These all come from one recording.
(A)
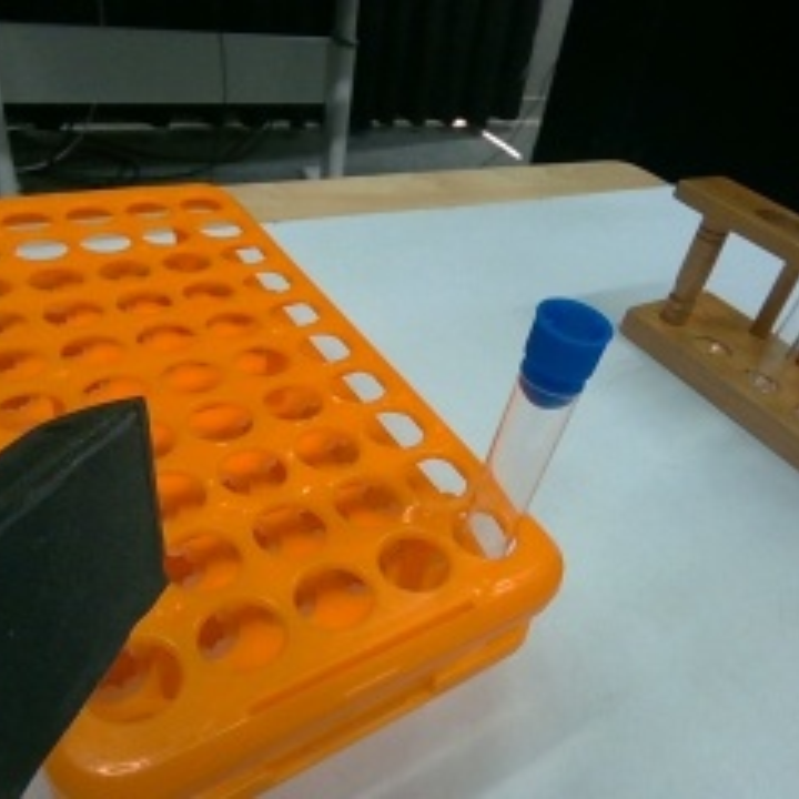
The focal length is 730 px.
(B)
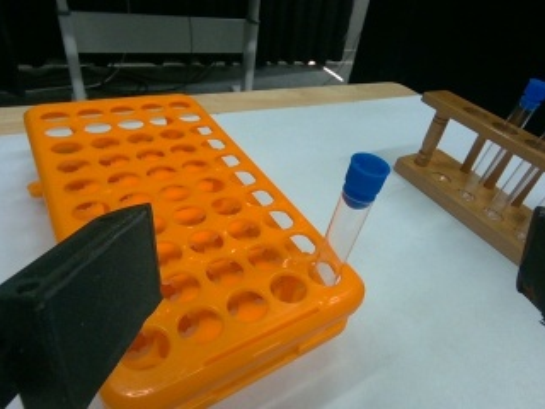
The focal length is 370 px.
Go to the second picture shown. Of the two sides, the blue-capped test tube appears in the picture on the right.
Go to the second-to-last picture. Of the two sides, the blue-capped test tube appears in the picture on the right.
